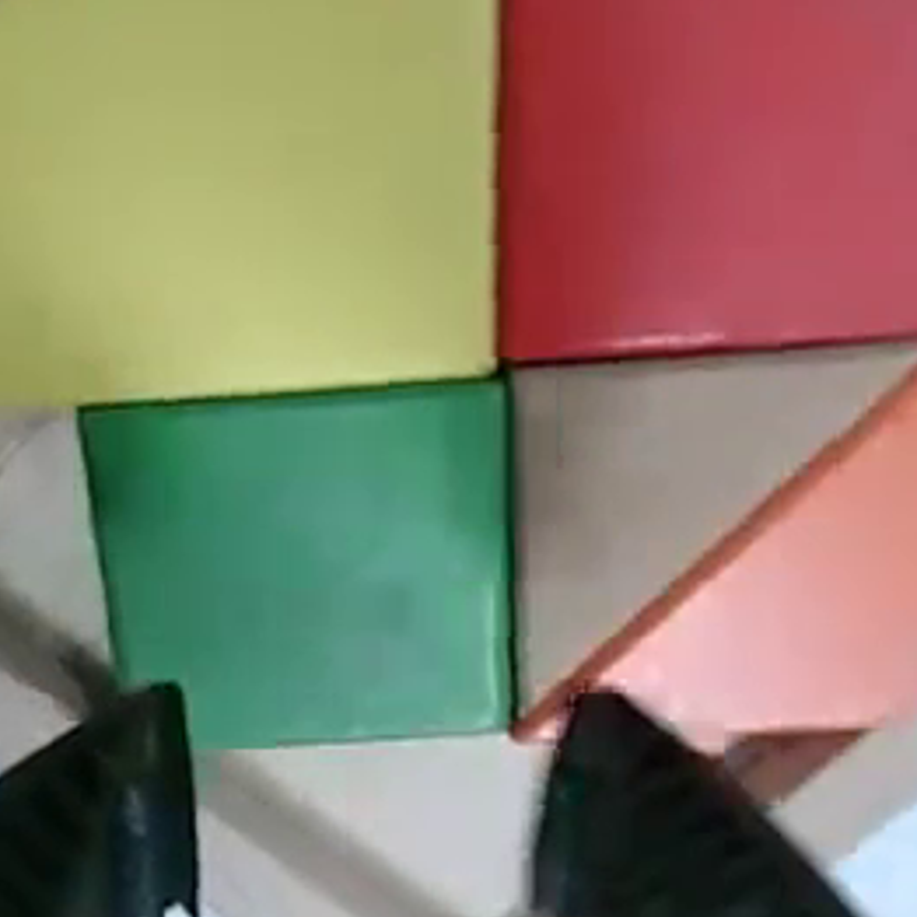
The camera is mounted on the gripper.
[request] Any idea how wide the green square is? Give it in mm. Answer in JSON.
[reply] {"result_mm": 40}
[request] So how far is the yellow triangle near (208, 106) from the green square near (302, 561)? Give it in mm. Answer in JSON.
[reply] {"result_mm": 46}
[request] Next: the red triangle near (803, 36) or the green square, which is closer to the camera? Answer in JSON.
[reply] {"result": "red triangle"}
